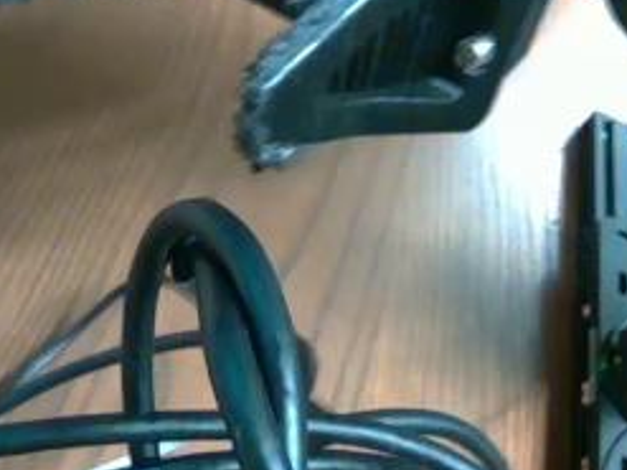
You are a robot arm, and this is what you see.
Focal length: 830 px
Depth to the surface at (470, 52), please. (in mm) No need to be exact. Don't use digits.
One hundred sixty-seven millimetres.
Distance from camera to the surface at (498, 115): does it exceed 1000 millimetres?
No.
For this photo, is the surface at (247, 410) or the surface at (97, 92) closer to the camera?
The surface at (247, 410).
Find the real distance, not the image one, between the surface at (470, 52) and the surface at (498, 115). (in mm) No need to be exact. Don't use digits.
Three hundred eighty-six millimetres.
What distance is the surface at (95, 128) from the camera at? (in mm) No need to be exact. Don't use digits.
Four hundred eighteen millimetres.
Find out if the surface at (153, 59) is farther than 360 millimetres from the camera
Yes.
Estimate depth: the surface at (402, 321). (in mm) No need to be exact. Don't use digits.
Four hundred seventeen millimetres.
